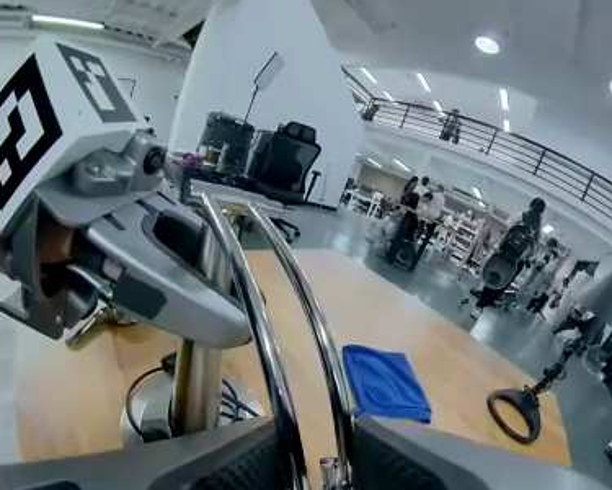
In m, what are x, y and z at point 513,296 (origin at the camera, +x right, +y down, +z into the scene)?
(3.472, 0.697, 3.278)

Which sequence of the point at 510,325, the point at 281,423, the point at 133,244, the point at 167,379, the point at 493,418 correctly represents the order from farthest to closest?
the point at 510,325
the point at 493,418
the point at 167,379
the point at 133,244
the point at 281,423

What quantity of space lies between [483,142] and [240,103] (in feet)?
15.899

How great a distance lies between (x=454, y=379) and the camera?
16.82 inches

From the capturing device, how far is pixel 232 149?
2944 millimetres

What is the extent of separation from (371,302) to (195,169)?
1.323m

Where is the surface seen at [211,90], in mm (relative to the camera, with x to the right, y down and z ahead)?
(-1092, -1828, 2696)

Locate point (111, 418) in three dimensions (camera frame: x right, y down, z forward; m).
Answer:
(-0.218, 0.174, 0.186)

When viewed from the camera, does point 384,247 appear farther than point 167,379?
Yes

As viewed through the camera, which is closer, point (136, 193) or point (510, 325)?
point (136, 193)

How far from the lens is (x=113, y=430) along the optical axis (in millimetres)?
175

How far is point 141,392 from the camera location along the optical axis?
200 mm

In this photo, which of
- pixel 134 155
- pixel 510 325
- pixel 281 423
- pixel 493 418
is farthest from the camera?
pixel 510 325

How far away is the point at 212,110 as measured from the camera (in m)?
2.831

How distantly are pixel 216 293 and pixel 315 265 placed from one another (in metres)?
0.700

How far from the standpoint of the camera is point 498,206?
4531 millimetres

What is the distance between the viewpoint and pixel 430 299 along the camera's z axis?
7.989ft

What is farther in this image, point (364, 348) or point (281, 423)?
point (364, 348)

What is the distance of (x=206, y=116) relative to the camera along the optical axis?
9.255ft

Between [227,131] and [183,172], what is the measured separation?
167.2 centimetres

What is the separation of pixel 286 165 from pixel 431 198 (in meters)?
2.257

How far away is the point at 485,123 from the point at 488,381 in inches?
245.08

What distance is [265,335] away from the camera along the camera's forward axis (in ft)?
0.300
